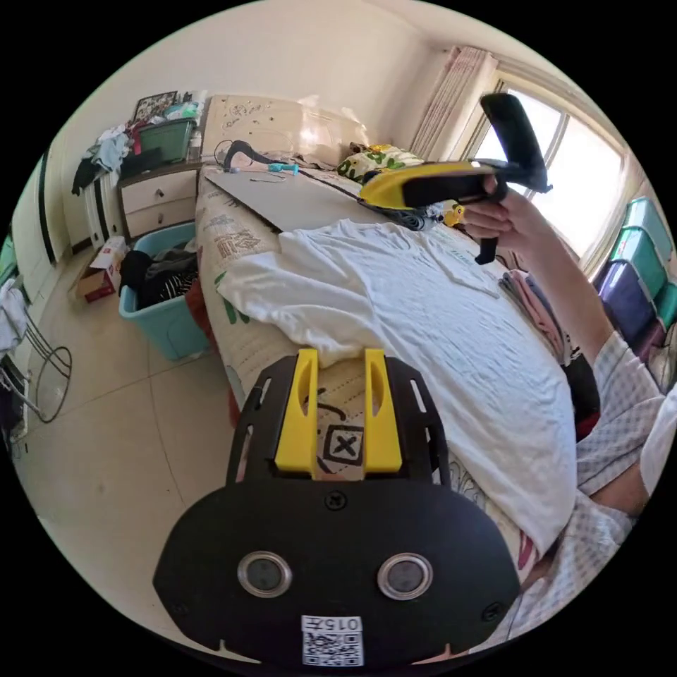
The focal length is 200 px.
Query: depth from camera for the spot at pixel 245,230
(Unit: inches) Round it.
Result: About 12 inches.
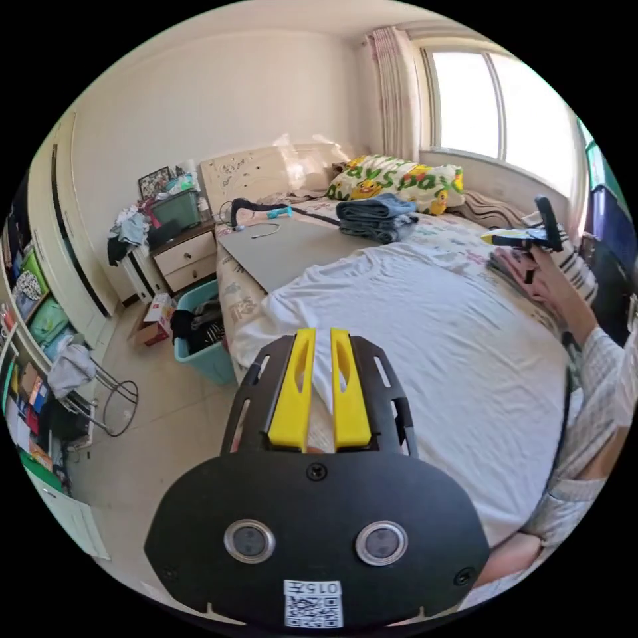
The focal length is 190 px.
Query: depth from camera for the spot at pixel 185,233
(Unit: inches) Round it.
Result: About 47 inches.
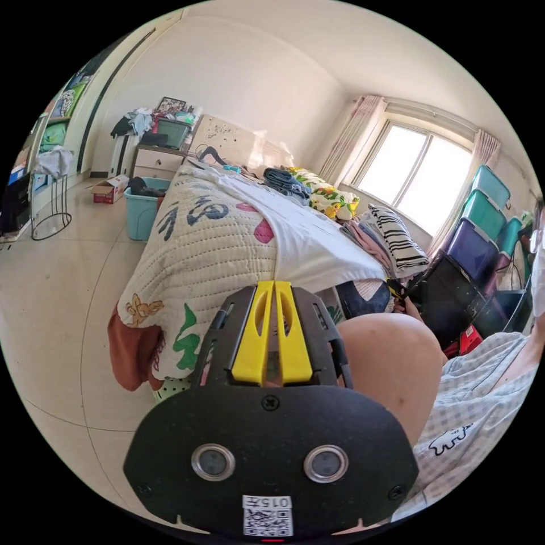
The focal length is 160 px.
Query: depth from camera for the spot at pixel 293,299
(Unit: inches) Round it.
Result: About 4 inches.
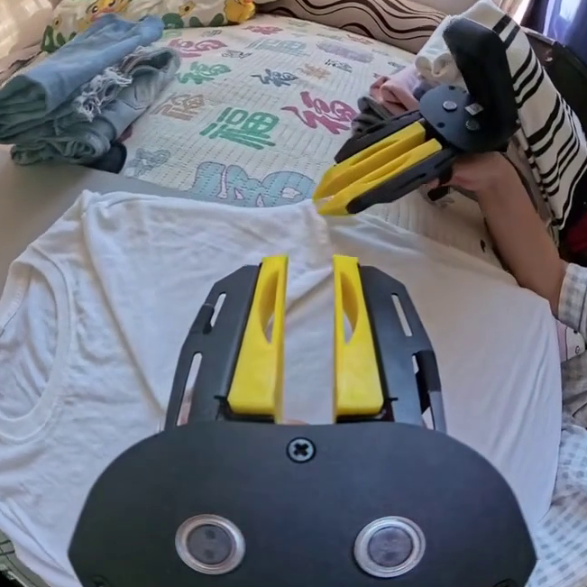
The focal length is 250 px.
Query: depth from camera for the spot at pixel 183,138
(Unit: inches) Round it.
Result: About 12 inches.
